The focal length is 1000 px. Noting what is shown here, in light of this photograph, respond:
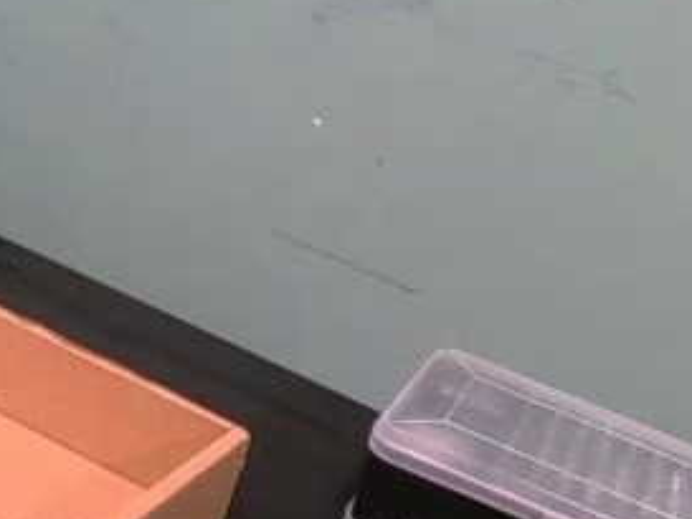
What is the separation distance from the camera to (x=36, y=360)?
35.8 cm

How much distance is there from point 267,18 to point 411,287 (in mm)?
211

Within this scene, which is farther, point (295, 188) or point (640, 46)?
point (295, 188)

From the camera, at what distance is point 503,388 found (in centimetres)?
38.8

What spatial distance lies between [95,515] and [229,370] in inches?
4.88

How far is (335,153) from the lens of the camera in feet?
2.378

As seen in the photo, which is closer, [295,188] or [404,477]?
[404,477]

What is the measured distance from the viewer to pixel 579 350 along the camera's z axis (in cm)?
67.8

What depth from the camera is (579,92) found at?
0.643 m

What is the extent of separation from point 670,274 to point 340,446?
32.0 centimetres

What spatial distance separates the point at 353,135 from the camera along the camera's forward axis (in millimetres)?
716

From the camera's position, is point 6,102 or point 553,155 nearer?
point 553,155

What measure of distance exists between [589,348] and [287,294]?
0.232 meters

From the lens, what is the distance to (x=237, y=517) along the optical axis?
35.2 cm

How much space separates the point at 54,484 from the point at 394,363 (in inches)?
16.80

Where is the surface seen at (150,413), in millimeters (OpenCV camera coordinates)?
(-66, 53, 344)

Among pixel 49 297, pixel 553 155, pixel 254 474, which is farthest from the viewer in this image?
pixel 553 155

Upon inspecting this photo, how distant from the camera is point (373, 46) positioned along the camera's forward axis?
2.282ft

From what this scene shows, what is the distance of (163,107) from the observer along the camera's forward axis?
2.546 feet

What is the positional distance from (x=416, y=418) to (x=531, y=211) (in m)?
0.353

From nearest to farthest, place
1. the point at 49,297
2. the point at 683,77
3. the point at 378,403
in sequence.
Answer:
1. the point at 49,297
2. the point at 683,77
3. the point at 378,403

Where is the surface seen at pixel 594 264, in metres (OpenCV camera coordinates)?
(0.166, 0.004, 0.661)

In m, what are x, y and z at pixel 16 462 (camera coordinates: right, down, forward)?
(-0.112, 0.070, 0.345)
